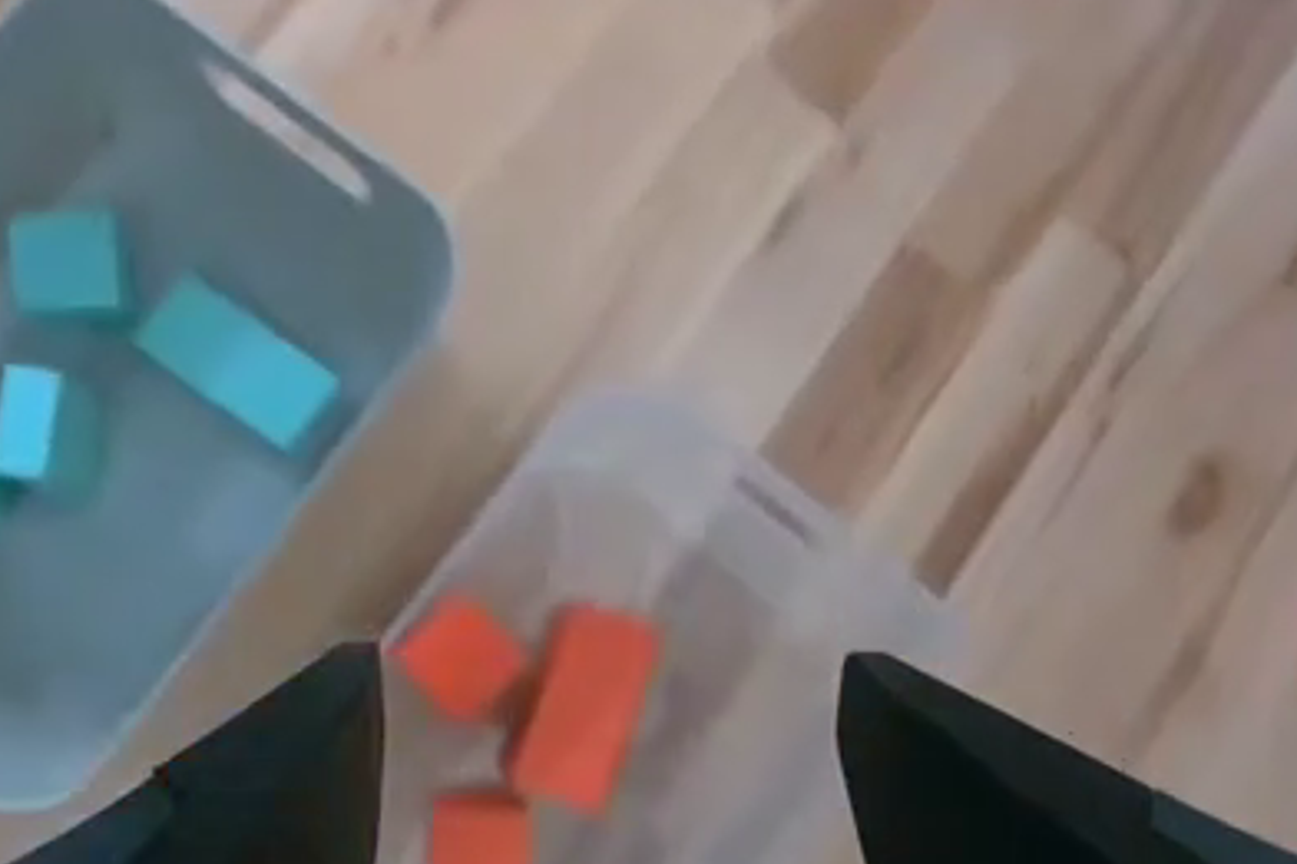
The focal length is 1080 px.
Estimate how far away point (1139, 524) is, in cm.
40.7
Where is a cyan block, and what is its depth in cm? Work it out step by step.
Location: (203, 339)
Opposite edges: (159, 307), (315, 418)
Size in pixels = sqrt((315 - 159)^2 + (418 - 307)^2) = 191 px
True size: about 6.1 cm
Depth = focal length * true size / size in pixels = 1080 * 6.1 / 191 = 34.5 cm
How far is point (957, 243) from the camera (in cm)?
40.5
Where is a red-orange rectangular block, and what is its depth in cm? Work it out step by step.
Location: (484, 819)
Opposite edges: (428, 854), (531, 854)
Size in pixels = 531 - 428 = 103 px
True size: about 3.1 cm
Depth = focal length * true size / size in pixels = 1080 * 3.1 / 103 = 32.5 cm
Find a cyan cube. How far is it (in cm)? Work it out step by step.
Location: (64, 243)
Opposite edges: (11, 266), (124, 266)
Size in pixels = 124 - 11 = 113 px
True size: about 3.3 cm
Depth = focal length * true size / size in pixels = 1080 * 3.3 / 113 = 31.5 cm
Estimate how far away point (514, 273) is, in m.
0.377
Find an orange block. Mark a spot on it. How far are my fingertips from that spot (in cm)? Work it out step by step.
Where the fingertips would meet: at (646, 706), depth: about 11.0 cm
Orange block: at (574, 743), depth: about 33.0 cm
Forward = object depth - fingertip depth = 33.0 - 11.0 = 22.0 cm
Right of the fingertips: about -0.2 cm
Down from the fingertips: about 5.0 cm
Straight-line distance = sqrt(forward^2 + right^2 + down^2) = sqrt(22.0^2 + (-0.2)^2 + 5.0^2) = 22.6 cm
